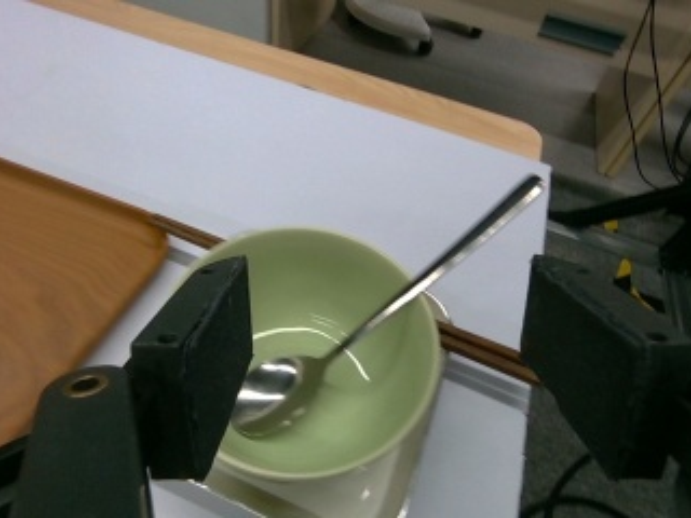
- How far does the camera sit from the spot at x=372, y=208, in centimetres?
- 35.2 centimetres
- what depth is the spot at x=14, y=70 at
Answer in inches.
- 16.1 inches
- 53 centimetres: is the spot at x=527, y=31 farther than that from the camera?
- yes
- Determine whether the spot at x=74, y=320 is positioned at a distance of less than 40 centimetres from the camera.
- yes
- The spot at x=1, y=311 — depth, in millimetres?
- 256 millimetres
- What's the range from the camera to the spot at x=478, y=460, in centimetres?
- 24.1 centimetres
